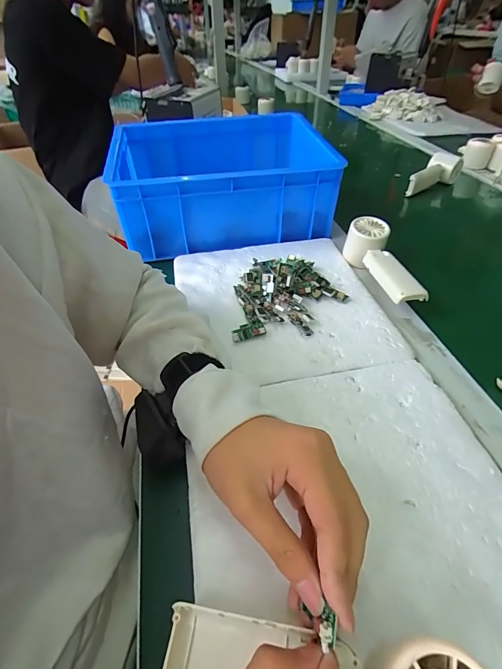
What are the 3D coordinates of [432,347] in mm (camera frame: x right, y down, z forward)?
(206, 15, 398)

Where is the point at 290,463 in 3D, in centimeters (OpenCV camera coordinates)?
(2.3, 7.5, 20.4)

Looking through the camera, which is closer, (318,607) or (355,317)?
(318,607)

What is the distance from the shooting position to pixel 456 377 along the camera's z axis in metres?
0.366

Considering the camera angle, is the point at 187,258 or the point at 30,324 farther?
the point at 187,258

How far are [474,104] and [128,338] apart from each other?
1.468m

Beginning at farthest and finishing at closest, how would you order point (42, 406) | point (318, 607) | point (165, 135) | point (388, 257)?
1. point (165, 135)
2. point (388, 257)
3. point (42, 406)
4. point (318, 607)

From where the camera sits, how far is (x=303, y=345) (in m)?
0.387

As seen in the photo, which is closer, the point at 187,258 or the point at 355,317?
the point at 355,317

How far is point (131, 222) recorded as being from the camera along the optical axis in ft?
1.631

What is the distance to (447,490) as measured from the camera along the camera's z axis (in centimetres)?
27.4

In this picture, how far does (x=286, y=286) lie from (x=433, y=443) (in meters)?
0.229

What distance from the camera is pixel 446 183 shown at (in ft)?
2.471

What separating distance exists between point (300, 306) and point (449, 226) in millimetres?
636

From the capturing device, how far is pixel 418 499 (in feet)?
0.881

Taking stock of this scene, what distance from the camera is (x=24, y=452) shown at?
0.824 ft

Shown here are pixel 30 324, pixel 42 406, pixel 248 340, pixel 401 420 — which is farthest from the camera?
pixel 248 340

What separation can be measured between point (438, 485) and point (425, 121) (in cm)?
118.0

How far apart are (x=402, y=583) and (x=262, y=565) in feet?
0.302

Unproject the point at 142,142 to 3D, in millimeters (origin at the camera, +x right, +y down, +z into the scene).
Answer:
(-197, -349, 637)

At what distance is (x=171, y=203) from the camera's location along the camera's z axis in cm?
48.4

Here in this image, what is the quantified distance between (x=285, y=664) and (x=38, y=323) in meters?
0.227

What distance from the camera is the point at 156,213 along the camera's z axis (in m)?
0.494
